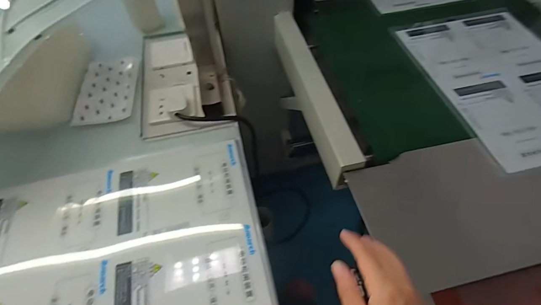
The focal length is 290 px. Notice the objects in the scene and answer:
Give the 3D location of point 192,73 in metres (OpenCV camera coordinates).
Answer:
(-0.164, -0.167, 0.622)

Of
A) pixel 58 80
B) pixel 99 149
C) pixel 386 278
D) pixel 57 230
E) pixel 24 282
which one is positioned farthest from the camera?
pixel 99 149

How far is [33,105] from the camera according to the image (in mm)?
444

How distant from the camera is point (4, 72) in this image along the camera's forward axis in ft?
1.204

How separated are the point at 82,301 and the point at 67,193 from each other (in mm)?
164

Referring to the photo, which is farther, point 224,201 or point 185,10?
point 185,10

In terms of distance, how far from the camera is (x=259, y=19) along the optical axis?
70.6cm

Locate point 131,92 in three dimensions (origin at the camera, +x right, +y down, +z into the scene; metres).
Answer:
(-0.270, -0.117, 0.570)

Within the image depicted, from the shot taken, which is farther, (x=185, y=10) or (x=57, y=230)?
(x=185, y=10)

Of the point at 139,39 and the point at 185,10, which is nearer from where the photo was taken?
the point at 185,10

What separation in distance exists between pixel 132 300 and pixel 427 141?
0.486 meters

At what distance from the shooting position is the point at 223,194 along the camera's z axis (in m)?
0.416

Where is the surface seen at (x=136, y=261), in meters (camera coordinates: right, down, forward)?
(-0.168, 0.136, 0.367)

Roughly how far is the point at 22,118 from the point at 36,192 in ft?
0.368

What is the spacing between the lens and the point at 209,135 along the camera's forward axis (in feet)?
1.648

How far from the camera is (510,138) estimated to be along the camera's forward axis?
0.480m

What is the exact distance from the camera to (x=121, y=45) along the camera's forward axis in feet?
2.130

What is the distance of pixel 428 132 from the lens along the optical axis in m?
0.499

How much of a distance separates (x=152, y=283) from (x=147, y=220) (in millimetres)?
83

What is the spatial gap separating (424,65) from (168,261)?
1.880 feet

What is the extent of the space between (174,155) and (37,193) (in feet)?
0.663

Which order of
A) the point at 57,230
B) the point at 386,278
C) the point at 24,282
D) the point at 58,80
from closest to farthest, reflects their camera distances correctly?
the point at 386,278 < the point at 24,282 < the point at 57,230 < the point at 58,80

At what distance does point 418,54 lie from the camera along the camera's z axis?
607 mm
